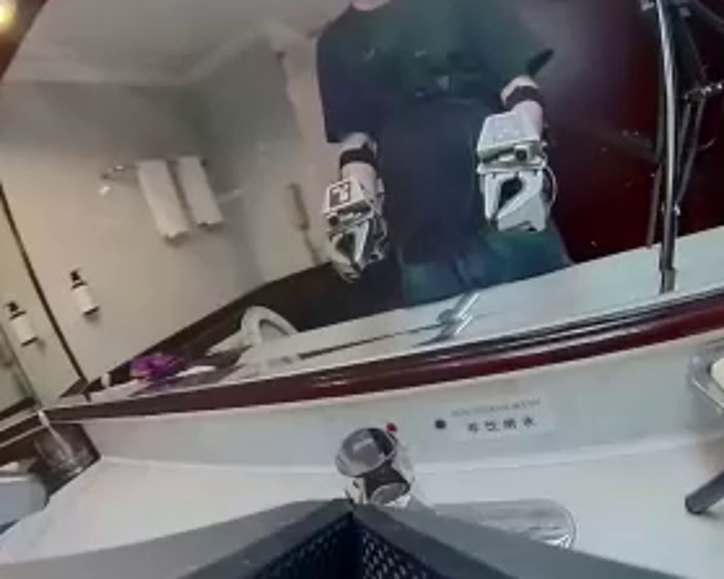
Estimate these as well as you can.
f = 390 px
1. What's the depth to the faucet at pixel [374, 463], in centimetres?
Approximately 27.3 centimetres.
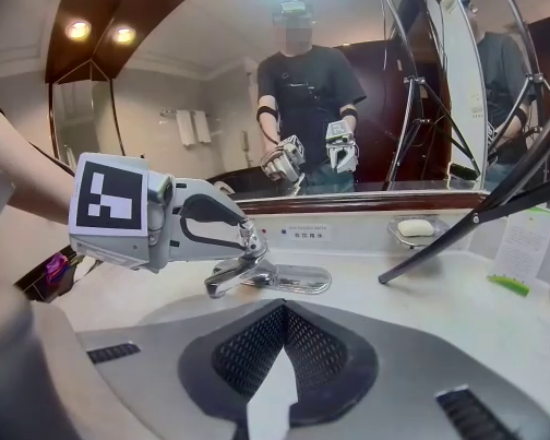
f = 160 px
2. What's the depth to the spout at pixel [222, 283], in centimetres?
Approximately 21.5 centimetres.
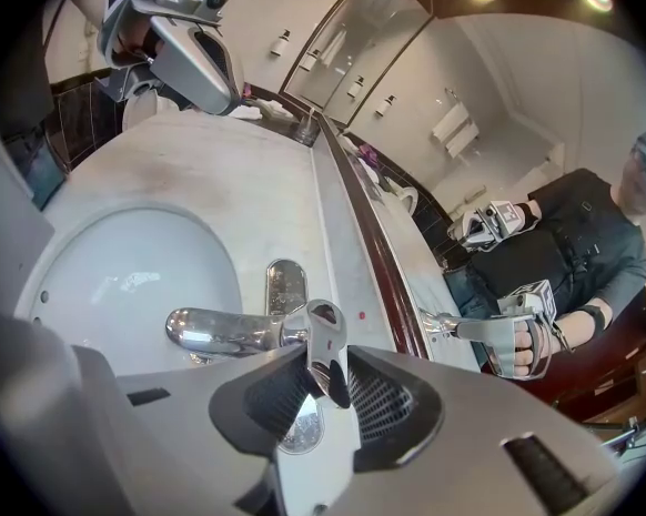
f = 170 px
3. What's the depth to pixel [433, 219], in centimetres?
Approximately 152.8 centimetres.
